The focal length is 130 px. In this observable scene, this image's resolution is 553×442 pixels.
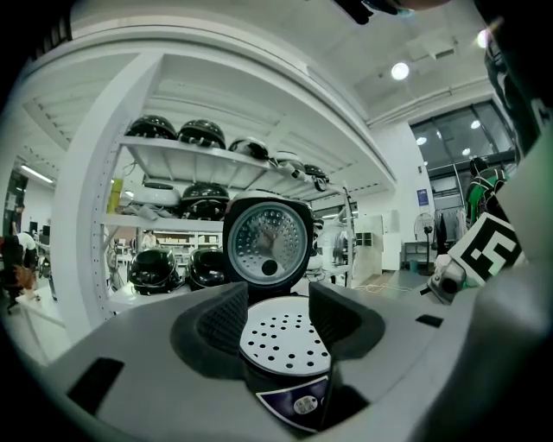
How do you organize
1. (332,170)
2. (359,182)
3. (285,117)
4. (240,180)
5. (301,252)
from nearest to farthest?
(301,252)
(240,180)
(285,117)
(332,170)
(359,182)

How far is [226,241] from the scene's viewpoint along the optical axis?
0.259 meters

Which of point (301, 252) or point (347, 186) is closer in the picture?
point (301, 252)

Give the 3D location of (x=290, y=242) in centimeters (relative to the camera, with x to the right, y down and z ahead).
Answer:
(3.3, 6.1, 33.8)

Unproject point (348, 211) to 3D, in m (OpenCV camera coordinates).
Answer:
(0.789, -0.079, 1.362)

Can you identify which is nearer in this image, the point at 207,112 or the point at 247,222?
the point at 247,222

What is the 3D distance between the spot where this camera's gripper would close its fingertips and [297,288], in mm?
895

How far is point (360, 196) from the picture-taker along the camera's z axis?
13.510 feet

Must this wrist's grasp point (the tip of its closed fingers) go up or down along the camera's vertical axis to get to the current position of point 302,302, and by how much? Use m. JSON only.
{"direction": "down", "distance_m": 0.173}

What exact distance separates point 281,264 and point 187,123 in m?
0.886

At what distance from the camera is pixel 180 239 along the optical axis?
4.213 m

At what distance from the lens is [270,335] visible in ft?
0.743

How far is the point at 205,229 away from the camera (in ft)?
1.973

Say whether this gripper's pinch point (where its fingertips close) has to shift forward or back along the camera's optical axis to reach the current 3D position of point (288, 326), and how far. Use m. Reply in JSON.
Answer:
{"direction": "forward", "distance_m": 0.145}

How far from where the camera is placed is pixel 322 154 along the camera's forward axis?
90.34 inches

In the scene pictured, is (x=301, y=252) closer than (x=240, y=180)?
Yes

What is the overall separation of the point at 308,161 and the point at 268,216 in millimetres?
2671

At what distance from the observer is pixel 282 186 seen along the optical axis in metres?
1.275

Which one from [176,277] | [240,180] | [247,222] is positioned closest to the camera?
[247,222]

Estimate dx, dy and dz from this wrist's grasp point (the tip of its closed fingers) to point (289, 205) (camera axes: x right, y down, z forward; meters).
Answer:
(0.017, -0.084, 0.190)

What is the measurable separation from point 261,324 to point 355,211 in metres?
5.052

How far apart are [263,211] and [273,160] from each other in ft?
2.304

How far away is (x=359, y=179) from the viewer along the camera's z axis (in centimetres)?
327.4

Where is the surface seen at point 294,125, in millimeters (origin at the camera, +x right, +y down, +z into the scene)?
(203, -1195, 1455)

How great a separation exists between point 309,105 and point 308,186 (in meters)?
0.855

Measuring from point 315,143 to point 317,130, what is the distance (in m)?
0.626

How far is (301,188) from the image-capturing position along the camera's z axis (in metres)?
1.352
